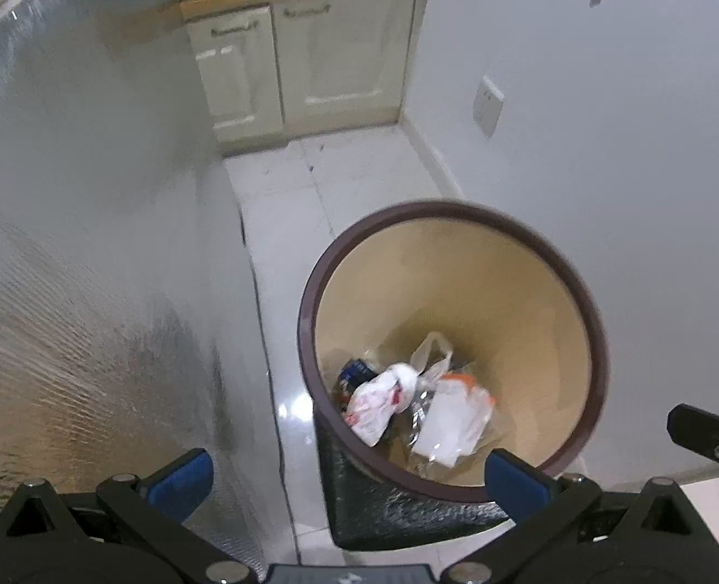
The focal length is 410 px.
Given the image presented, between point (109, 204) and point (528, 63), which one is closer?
point (109, 204)

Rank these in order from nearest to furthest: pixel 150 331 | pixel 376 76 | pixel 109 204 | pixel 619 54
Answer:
pixel 109 204, pixel 150 331, pixel 619 54, pixel 376 76

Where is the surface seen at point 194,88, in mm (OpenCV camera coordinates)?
(-315, -414, 692)

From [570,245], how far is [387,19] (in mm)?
704

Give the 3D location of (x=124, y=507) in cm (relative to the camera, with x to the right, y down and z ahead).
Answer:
(-5.1, 4.4, 6.8)

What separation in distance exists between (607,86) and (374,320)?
1.532ft

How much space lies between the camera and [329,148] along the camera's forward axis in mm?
1126

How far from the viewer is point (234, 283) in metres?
0.660

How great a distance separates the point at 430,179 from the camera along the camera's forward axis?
1.080 metres

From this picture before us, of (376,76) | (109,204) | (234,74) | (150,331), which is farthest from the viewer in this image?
(376,76)

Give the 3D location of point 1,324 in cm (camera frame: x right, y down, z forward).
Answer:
(-12.1, 0.5, 9.9)

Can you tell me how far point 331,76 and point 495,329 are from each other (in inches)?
33.46

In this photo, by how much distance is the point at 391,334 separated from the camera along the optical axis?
49.8 cm

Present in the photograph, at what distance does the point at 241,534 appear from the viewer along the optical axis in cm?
32.3

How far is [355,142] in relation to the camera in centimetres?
114.4

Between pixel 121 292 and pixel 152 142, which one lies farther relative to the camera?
pixel 152 142

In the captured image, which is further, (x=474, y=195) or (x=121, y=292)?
(x=474, y=195)

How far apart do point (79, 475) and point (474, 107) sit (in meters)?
0.899

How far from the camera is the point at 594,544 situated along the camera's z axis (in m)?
0.055

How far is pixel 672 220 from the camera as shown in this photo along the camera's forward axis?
0.406 metres

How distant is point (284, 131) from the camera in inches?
42.99

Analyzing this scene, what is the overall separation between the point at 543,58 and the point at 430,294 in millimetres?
466

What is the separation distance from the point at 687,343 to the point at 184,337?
23.17 inches
